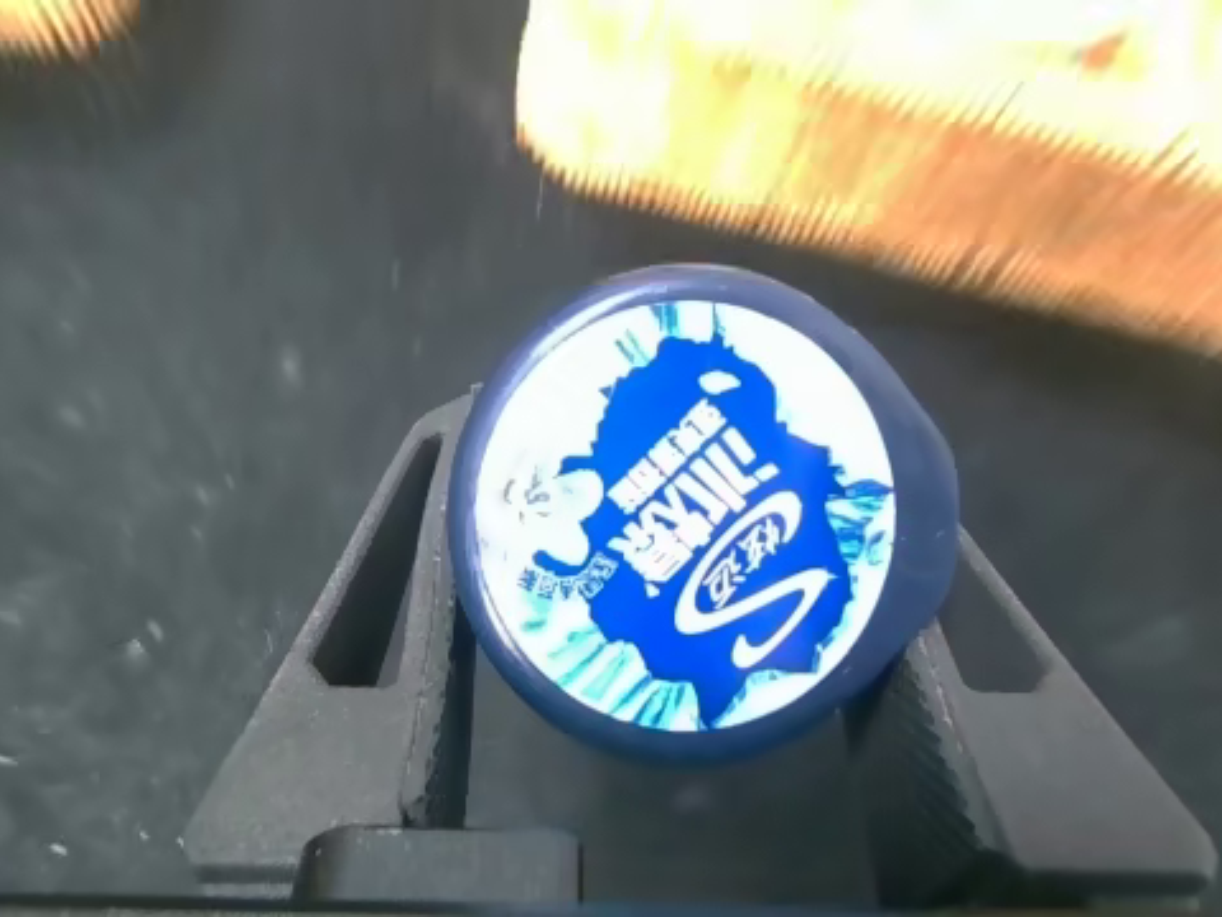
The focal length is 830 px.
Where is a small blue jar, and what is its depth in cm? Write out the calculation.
Location: (703, 508)
Endpoints: (504, 676), (879, 359)
Size in pixels = √((879 - 504)² + (676 - 359)²) = 491 px
Actual size ≈ 4.8 cm
Depth = focal length · actual size / size in pixels = 830 · 4.8 / 491 = 8.1 cm
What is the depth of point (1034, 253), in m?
0.200
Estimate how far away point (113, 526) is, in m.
0.195
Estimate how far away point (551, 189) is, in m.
0.218
